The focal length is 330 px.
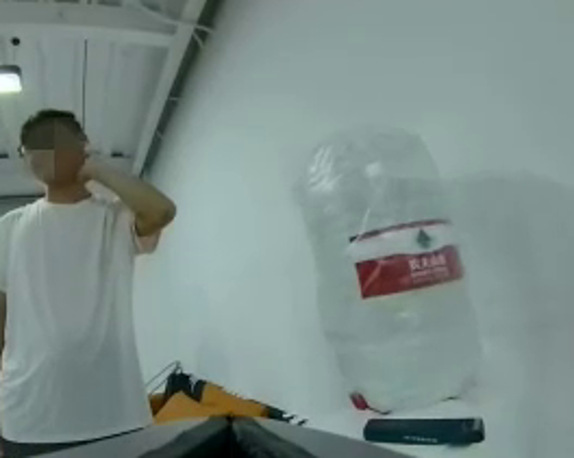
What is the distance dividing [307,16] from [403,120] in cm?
58.6

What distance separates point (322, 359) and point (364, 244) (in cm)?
61.1

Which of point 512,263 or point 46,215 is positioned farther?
point 46,215

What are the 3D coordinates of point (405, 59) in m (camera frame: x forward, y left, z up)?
(0.743, -0.289, 0.406)

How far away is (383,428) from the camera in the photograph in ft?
1.393

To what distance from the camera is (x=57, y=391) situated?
0.585 m

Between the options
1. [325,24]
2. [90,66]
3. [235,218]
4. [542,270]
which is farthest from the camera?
[90,66]

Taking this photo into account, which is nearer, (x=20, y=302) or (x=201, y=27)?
(x=20, y=302)

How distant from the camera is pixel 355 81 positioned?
0.884 m

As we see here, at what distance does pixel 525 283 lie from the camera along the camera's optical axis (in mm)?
527

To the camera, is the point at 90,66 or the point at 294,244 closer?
the point at 294,244

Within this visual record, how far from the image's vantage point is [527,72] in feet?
1.695

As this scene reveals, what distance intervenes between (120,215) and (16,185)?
2932 mm

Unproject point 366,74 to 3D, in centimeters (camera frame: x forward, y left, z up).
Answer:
(84.9, -21.7, 41.3)

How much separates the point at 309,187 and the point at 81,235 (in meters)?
0.597

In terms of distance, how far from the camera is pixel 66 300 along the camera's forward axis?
68.0 centimetres

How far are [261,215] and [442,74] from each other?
2.695ft

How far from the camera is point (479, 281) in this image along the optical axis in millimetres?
602

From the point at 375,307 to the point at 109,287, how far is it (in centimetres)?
63.5

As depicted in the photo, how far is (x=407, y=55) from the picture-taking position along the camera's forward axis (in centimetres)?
73.6

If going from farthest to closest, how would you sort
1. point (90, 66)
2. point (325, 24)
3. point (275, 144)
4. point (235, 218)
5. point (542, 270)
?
point (90, 66), point (235, 218), point (275, 144), point (325, 24), point (542, 270)

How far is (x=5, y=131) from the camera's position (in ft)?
7.384

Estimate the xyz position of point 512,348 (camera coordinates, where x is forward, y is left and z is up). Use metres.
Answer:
(0.534, -0.420, -0.210)
